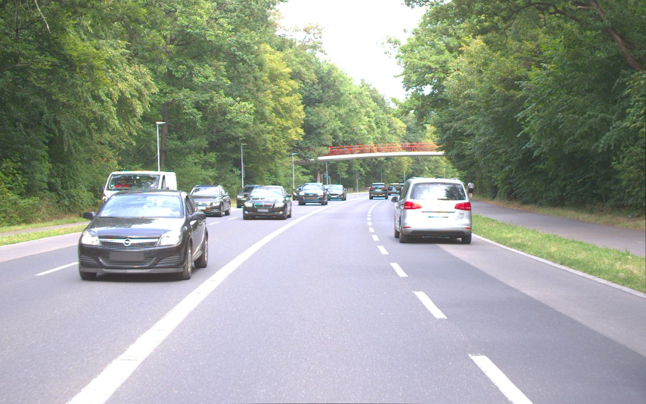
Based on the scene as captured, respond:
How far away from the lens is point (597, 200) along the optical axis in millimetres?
51374

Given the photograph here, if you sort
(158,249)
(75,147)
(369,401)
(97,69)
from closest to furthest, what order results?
(369,401) → (158,249) → (97,69) → (75,147)

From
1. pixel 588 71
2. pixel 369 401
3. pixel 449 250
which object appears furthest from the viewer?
pixel 588 71

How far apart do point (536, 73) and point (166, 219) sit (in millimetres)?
37621

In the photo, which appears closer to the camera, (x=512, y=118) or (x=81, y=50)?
(x=81, y=50)

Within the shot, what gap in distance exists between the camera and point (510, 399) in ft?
27.0

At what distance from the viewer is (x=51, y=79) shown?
47.9 m

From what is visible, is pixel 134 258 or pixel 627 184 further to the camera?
pixel 627 184

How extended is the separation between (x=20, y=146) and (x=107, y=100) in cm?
938

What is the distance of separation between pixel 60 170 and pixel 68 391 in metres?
44.9

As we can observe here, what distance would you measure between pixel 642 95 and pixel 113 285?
2634 centimetres

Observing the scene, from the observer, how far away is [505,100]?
56.2 metres

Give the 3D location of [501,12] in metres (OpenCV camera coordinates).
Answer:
(6.84, -6.96, 43.55)

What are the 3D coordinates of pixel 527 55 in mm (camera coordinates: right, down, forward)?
(9777, -6726, 54605)

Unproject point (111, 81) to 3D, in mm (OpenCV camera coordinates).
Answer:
(-9065, -5011, 49852)

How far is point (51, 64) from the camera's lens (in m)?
47.9

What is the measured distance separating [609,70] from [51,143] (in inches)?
983

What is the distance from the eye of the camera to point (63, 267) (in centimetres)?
2098

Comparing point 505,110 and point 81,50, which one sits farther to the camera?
point 505,110

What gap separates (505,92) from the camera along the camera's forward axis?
5668 cm

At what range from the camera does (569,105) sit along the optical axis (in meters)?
44.9

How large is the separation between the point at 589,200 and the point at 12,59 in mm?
26357

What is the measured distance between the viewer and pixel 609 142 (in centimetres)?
4153
